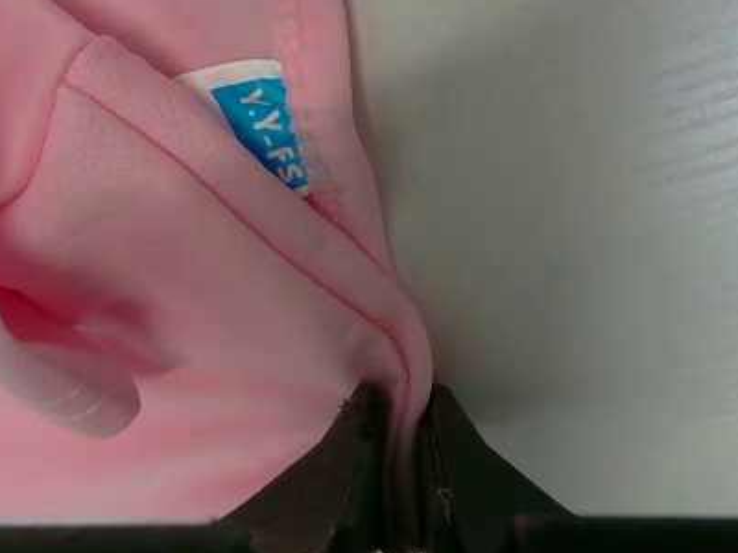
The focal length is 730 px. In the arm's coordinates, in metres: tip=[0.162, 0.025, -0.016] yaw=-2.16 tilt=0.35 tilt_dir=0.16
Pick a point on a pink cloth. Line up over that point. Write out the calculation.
Pink cloth: at (50, 247)
Going straight down, the gripper lands at: (395, 398)
Gap right in the picture ≈ -0.062 m
Gap up in the picture ≈ 0.033 m
Picture right, in the arm's axes = (cos(yaw), sin(yaw)) = (cos(-2.16), sin(-2.16)) = (-0.556, -0.831)
Picture up, in the arm's axes = (-sin(yaw), cos(yaw)) = (0.831, -0.556)
Move = gap right * picture right + gap up * picture up = -0.062 * (-0.556, -0.831) + 0.033 * (0.831, -0.556) = (0.062, 0.033) m
New position = tip + move = (0.162, 0.025) + (0.062, 0.033) = (0.224, 0.058) m
Length of the move = sqrt(0.062^2 + 0.033^2) = 0.070 m
Lined up before the move (within 0.02 m)? 0.070 >= 0.02, so no
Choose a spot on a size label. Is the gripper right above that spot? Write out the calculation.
Size label: at (246, 91)
Going straight down, the gripper lands at: (395, 398)
Gap right in the picture ≈ -0.022 m
Gap up in the picture ≈ 0.063 m
Picture right, in the arm's axes = (cos(yaw), sin(yaw)) = (cos(-2.16), sin(-2.16)) = (-0.556, -0.831)
Picture up, in the arm's axes = (-sin(yaw), cos(yaw)) = (0.831, -0.556)
Move = gap right * picture right + gap up * picture up = -0.022 * (-0.556, -0.831) + 0.063 * (0.831, -0.556) = (0.065, -0.017) m
New position = tip + move = (0.162, 0.025) + (0.065, -0.017) = (0.227, 0.008) m
Length of the move = sqrt(0.065^2 + (-0.017)^2) = 0.067 m
Lined up (within 0.02 m)? 0.067 >= 0.02, so no
